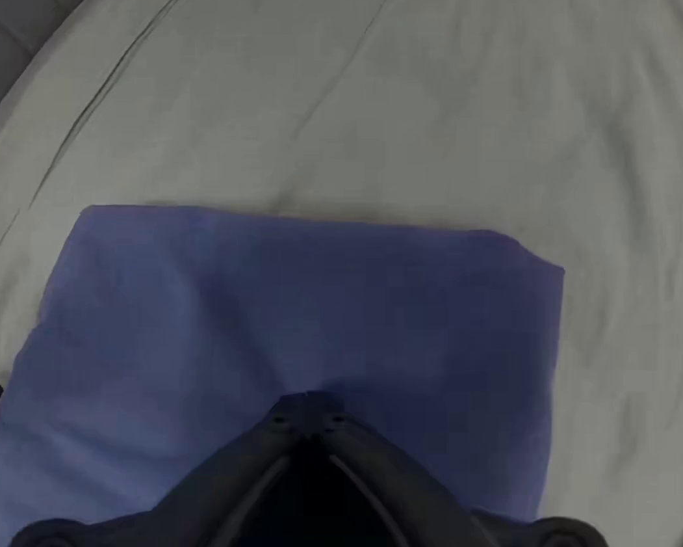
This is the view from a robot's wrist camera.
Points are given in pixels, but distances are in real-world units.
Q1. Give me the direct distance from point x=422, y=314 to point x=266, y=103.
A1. 150mm

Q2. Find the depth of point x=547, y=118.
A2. 145mm

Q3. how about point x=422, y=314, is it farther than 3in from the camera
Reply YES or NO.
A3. YES

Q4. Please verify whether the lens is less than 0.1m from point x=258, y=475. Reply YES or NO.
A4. YES

